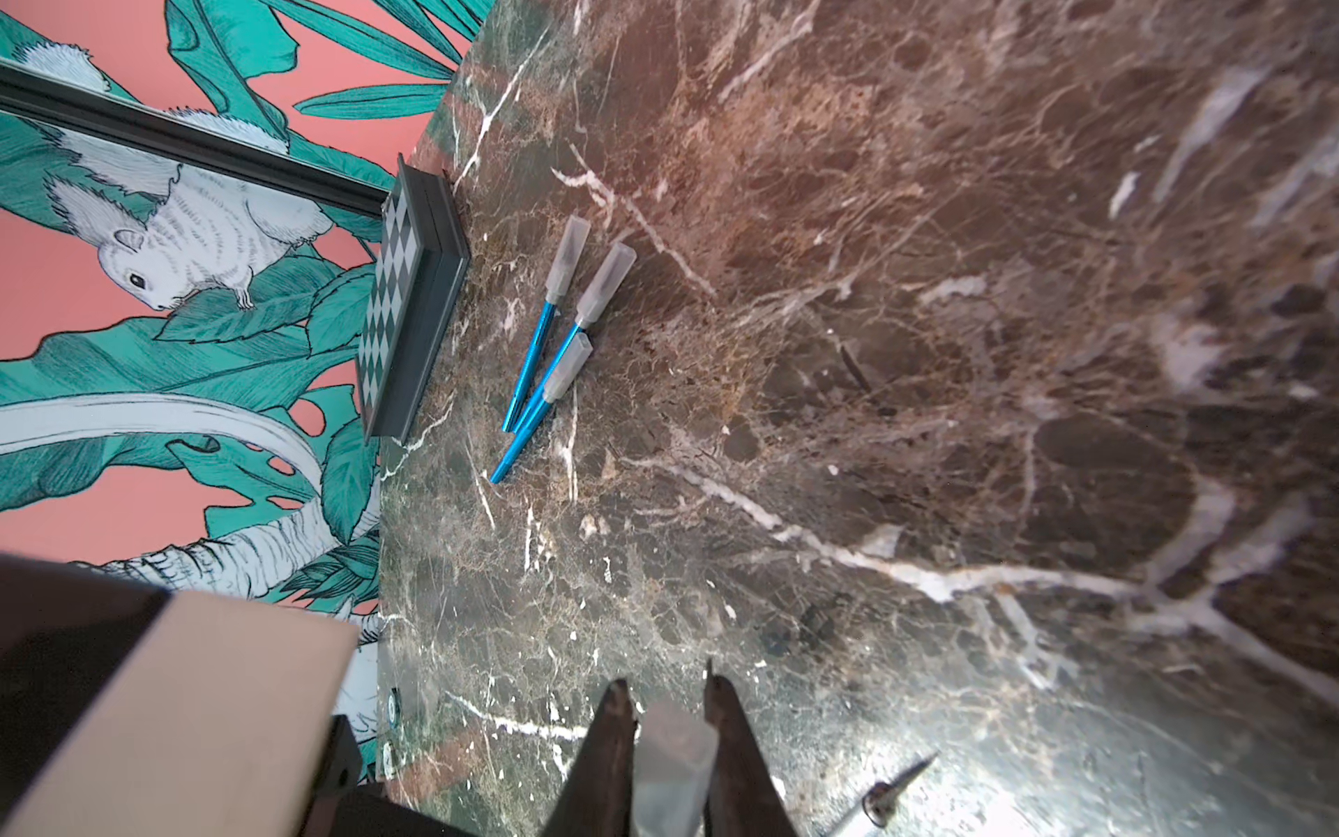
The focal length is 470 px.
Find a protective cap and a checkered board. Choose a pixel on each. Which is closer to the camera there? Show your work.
Protective cap: pixel (621, 257), depth ≈ 22.6 cm
Checkered board: pixel (425, 248), depth ≈ 37.5 cm
Depths: 22.6 < 37.5
Answer: protective cap
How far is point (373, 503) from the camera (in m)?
0.653
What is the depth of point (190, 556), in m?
0.534
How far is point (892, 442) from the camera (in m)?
0.137
